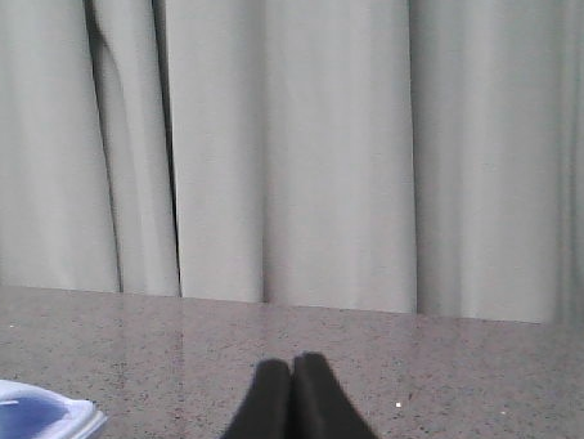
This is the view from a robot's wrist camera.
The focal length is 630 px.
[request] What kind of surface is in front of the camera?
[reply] It is a flat, brownish-grey surface with a fine speckled look.
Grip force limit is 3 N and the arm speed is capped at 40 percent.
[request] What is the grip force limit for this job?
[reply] The grip force limit is 3 N.
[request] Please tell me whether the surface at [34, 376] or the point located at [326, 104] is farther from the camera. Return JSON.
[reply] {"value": "point located at [326, 104]"}
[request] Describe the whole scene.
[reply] A speckled brownish-grey surface stretches across the lower part of the view, with pale grey hanging fabric behind it. A white and blue object is partly visible at the lower left edge. A blurry dark shape, probably part of the gripper, sticks up at the bottom centre.
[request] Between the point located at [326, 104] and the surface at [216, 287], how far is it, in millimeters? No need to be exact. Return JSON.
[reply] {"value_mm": 233}
